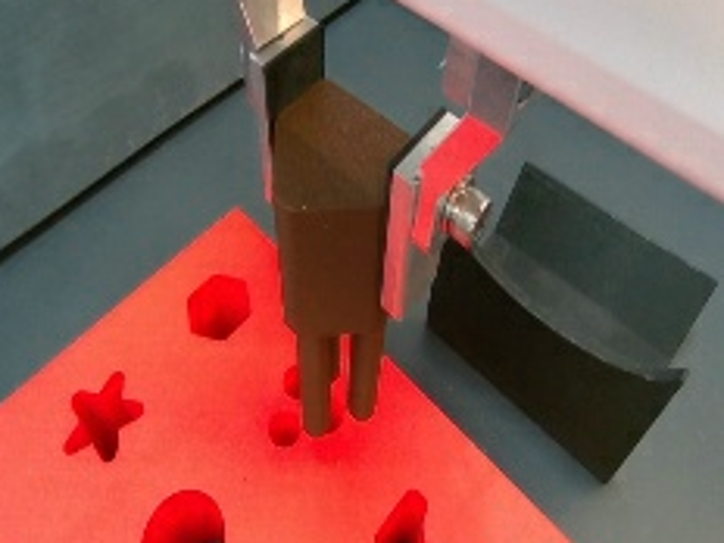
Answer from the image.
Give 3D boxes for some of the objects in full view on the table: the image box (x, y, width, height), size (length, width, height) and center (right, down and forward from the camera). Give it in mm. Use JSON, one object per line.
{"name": "black curved block", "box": [428, 165, 287, 316], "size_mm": [118, 106, 66], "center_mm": [118, 15, 287]}

